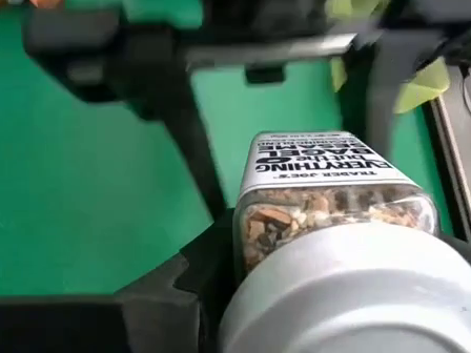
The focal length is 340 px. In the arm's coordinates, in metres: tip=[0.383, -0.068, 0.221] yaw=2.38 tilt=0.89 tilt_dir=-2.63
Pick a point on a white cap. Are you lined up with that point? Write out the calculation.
White cap: at (354, 289)
Where the gripper would land, going straight down: (319, 223)
Error right in the picture ≈ -0.015 m (measured in the arm's xy plane; from this camera angle, the point appears right of the landing spot)
Error up in the picture ≈ -0.027 m
Picture right, in the arm's axes = (cos(yaw), sin(yaw)) = (cos(2.38), sin(2.38)) = (-0.724, 0.690)
Picture up, in the arm's axes = (-sin(yaw), cos(yaw)) = (-0.690, -0.724)
Move = error right · picture right + error up · picture up = -0.015 · (-0.724, 0.690) + (-0.027) · (-0.690, -0.724) = (0.029, 0.009) m
Goal = tip + move = (0.383, -0.068) + (0.029, 0.009) = (0.412, -0.059) m
Distance to move = √(0.029² + 0.009²) = 0.030 m
Lined up (within 0.02 m)? 0.030 ≥ 0.02, so no
